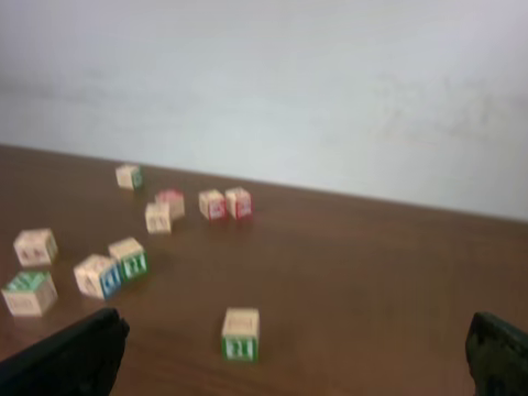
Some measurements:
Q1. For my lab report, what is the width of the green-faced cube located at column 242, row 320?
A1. 3.1 cm

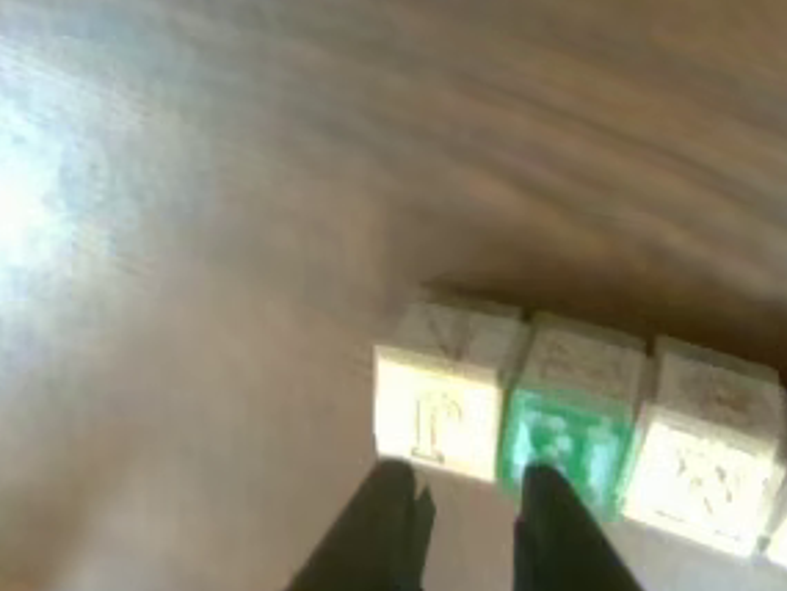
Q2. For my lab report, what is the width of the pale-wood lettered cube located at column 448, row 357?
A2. 3.0 cm

